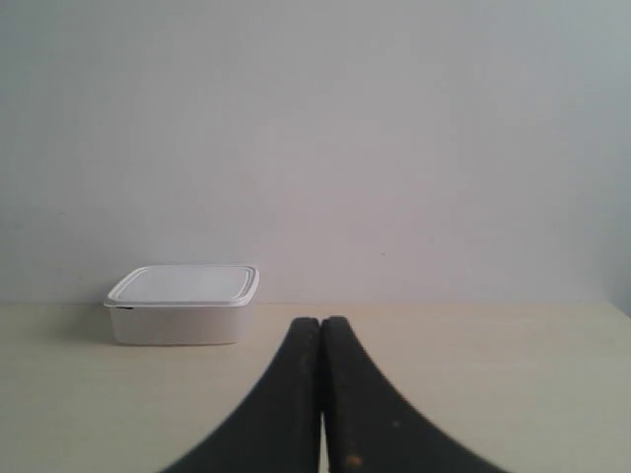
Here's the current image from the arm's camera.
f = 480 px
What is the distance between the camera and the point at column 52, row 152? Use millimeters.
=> Approximately 628 mm.
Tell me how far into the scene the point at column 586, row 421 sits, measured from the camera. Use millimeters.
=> Estimated at 456 mm.
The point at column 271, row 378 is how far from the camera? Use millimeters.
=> Its depth is about 87 mm.
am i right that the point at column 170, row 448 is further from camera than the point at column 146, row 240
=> no
